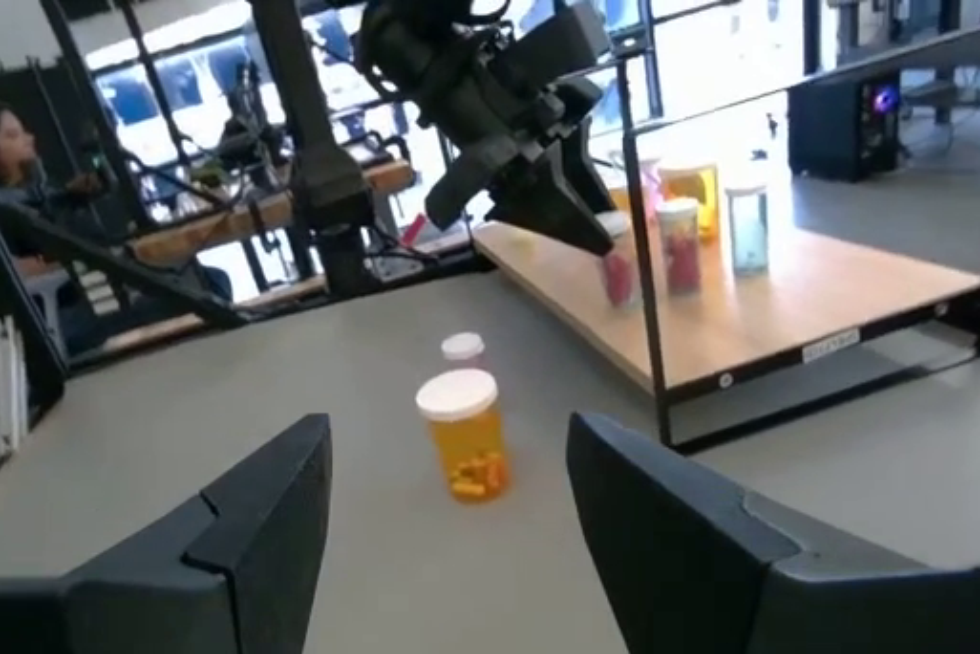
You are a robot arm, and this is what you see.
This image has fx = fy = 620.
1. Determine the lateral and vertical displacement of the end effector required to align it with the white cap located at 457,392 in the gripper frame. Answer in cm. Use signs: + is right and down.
2.1, 9.0
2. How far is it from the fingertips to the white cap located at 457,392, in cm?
23.5
